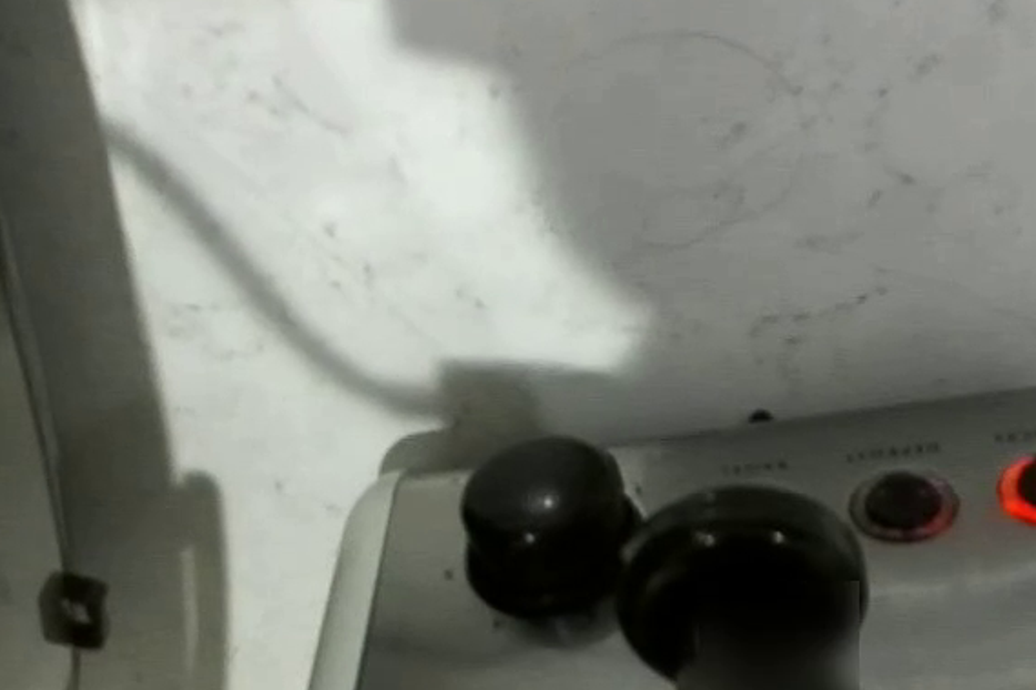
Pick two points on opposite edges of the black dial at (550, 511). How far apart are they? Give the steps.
Actual size ≈ 2.8 cm
Endpoints: (544, 439), (559, 617)
Size in pixels = √((559 − 544)² + (617 − 439)²) = 179 px
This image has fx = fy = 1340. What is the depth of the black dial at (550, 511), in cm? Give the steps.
Distance = focal length × actual size / size in pixels = 1340 × 2.8 / 179 = 21.0 cm
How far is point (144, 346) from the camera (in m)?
0.259
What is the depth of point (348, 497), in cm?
28.5
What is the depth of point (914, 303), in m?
0.237
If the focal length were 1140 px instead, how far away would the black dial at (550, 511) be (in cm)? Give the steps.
Distance = focal length × actual size / size in pixels = 1140 × 2.8 / 179 = 17.8 cm
